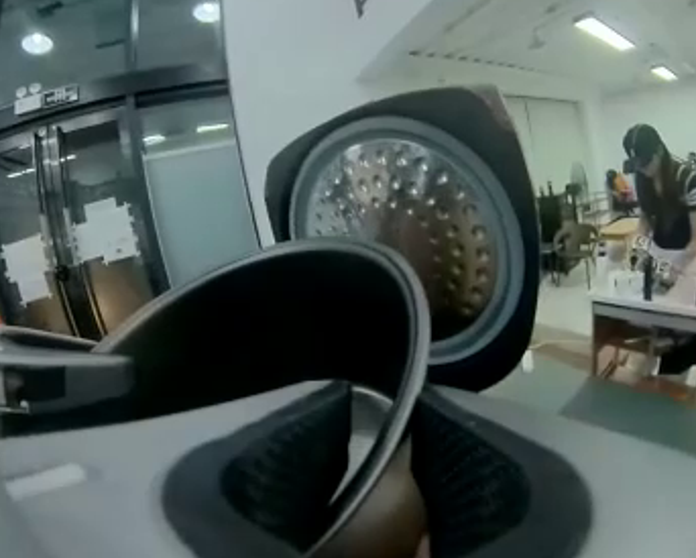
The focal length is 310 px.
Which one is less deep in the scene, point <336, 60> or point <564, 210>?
Point <336, 60>.
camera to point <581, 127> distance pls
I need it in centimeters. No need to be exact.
Approximately 417 centimetres.
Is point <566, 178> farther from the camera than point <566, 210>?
Yes.
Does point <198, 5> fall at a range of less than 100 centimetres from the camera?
No.
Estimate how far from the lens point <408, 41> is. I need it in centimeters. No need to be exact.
Approximately 198 centimetres.
